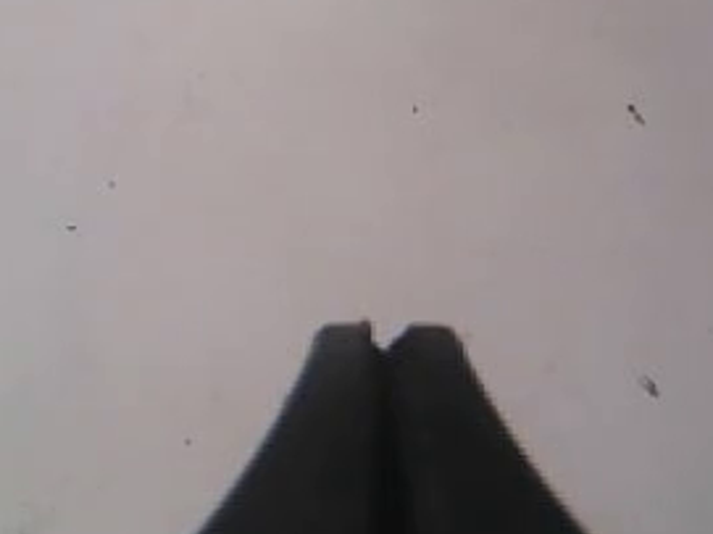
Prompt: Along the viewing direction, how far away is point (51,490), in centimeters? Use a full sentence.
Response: In camera coordinates, point (51,490) has a depth of 27.3 cm.

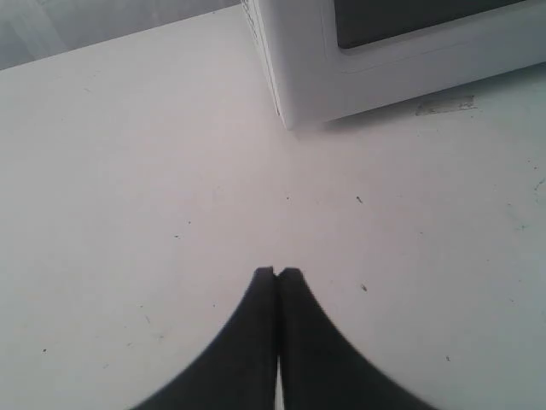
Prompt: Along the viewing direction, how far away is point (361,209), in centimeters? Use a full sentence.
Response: In camera coordinates, point (361,209) has a depth of 30.4 cm.

